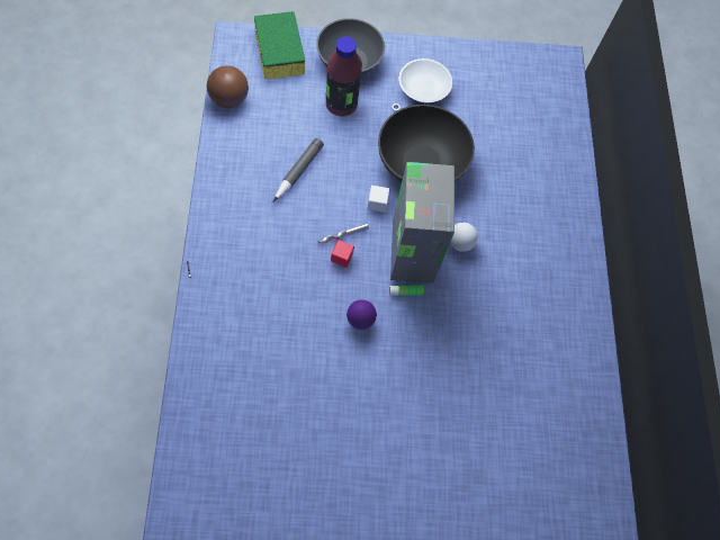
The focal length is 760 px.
Operator: What's the straight distance from the sponge at 279,45 over to the bowl at 425,80 (feet)? Digits only.
Robot: 0.8
Operator: What's the distance to pixel 441,140 from the camera position (feet)? Digits only.
Robot: 4.0
Operator: Estimate the true distance between the ball at 361,314 and pixel 456,149. I need it in feet. Digits only.
Robot: 1.1
Operator: Report the depth value at pixel 336,90. I need it in feet. Digits only.
Robot: 3.9
Operator: What's the range from the camera to the sponge at 279,45 (feet)? Digits only.
Robot: 4.1
Operator: distance from camera to the ball at 361,314 (feet)? Digits only.
Robot: 3.5
